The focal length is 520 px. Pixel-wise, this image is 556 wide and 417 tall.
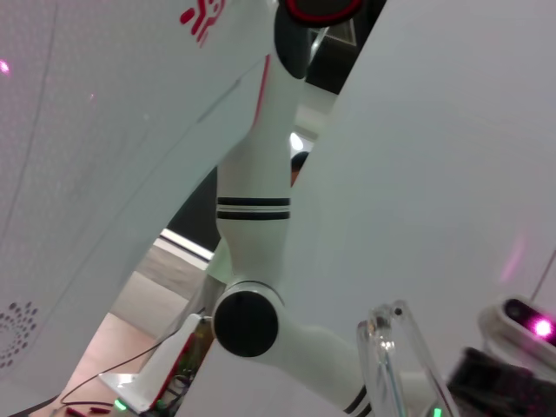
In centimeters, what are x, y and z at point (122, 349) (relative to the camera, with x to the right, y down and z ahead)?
(-70.7, 61.2, 232.5)

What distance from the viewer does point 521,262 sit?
72.4cm

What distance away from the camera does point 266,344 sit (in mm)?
465

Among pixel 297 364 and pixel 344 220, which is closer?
pixel 297 364

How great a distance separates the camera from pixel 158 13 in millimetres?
225

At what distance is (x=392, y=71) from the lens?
2.663 ft

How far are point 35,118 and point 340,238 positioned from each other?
0.615m

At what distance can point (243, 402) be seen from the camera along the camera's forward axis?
770mm

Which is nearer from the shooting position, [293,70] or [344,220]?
[293,70]

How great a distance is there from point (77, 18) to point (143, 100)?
0.197ft

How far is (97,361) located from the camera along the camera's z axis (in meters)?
2.156

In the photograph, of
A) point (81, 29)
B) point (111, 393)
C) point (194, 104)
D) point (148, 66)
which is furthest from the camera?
point (111, 393)

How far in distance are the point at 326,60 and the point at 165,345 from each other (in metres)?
2.049

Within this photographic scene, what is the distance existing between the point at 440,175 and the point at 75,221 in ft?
2.014

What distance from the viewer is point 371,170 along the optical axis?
0.790m

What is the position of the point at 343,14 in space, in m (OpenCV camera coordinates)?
(0.035, -0.116, 0.314)

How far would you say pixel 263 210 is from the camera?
1.569 ft
